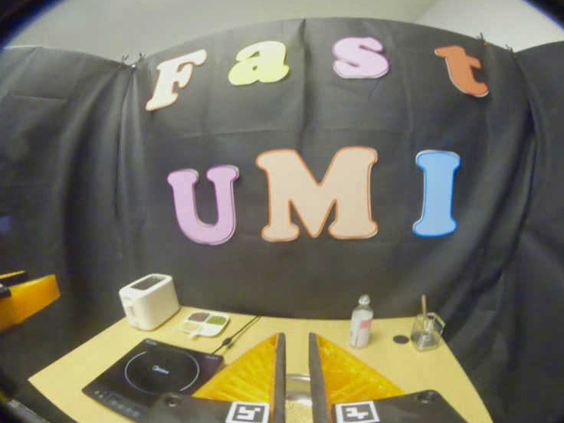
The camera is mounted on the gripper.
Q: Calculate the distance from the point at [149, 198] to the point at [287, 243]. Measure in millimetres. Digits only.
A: 566
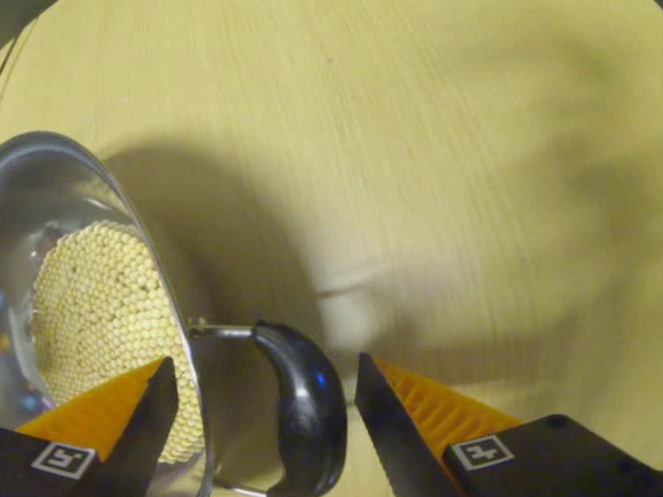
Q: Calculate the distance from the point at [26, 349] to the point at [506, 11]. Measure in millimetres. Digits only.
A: 471
